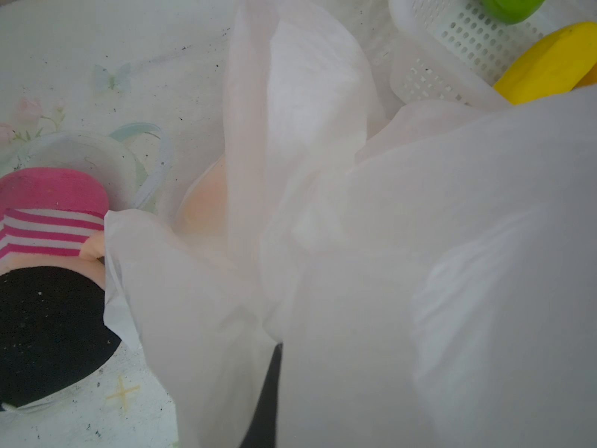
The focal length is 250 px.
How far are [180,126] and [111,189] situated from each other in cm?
9.8

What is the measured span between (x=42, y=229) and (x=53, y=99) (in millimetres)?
171

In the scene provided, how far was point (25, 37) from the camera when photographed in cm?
27.5

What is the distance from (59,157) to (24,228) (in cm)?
11.3

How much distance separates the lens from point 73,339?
18.0cm

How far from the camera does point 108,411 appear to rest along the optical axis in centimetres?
24.5

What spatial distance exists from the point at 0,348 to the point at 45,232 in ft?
0.259

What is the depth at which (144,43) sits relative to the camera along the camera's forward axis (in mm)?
282

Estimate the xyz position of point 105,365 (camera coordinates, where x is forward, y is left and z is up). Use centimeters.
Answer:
(24.8, 19.3, -13.2)

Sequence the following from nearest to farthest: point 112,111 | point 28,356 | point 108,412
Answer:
point 28,356 → point 108,412 → point 112,111

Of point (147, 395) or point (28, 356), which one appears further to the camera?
point (147, 395)

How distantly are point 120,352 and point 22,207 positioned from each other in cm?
15.1

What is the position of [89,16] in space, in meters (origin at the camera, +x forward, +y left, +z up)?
(0.282, 0.250, 0.231)

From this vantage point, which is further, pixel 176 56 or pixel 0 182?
pixel 176 56

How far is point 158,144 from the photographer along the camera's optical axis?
0.272 meters

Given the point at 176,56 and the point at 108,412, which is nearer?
the point at 108,412

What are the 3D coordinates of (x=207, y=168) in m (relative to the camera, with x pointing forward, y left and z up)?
(0.272, 0.100, 0.057)

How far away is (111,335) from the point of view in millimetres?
191

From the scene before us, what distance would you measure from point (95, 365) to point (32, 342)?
0.140ft

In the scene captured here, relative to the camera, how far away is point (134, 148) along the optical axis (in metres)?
0.270

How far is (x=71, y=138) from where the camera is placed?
26.7 cm

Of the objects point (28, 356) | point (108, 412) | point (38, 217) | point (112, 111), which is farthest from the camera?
point (112, 111)

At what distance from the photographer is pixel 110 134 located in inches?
10.62
